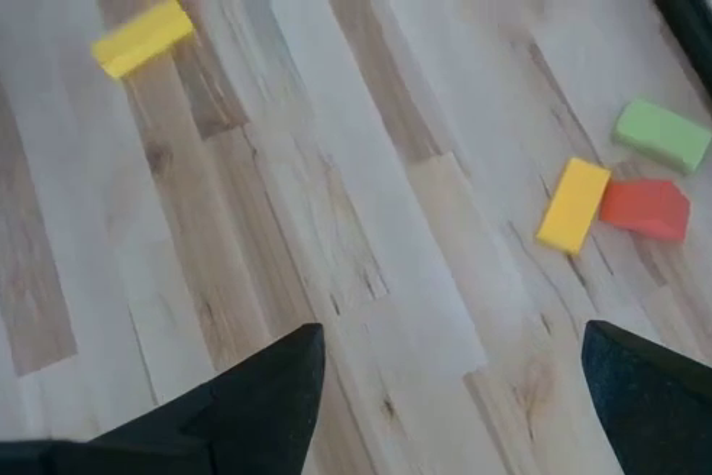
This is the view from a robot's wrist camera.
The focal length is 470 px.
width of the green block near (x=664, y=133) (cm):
3.5
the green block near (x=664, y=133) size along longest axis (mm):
62
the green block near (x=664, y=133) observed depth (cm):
32.1
